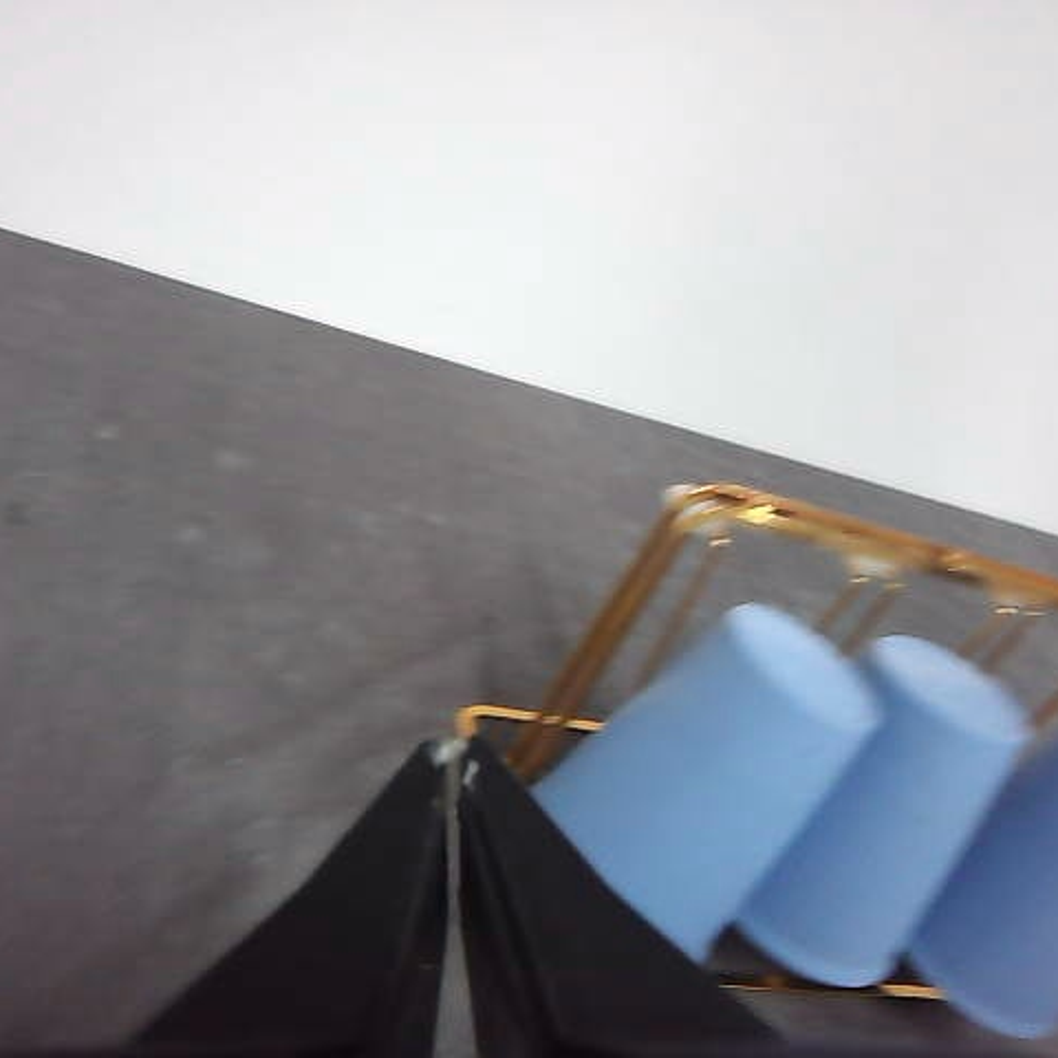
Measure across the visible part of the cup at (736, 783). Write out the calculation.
Actual size ≈ 6.7 cm
Opposite edges: (648, 686), (789, 840)
Size in the image = √((789 − 648)² + (840 − 686)²) = 209 px
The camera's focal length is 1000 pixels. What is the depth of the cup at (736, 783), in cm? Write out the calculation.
Distance = focal length × actual size ÷ size in the image = 1000 × 6.7 ÷ 209 = 32.1 cm
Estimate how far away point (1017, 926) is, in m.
0.377
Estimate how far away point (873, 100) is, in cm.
69.5
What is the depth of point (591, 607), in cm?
58.0
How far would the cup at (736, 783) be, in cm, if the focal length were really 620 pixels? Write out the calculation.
Distance = focal length × actual size ÷ size in the image = 620 × 6.7 ÷ 209 = 19.9 cm
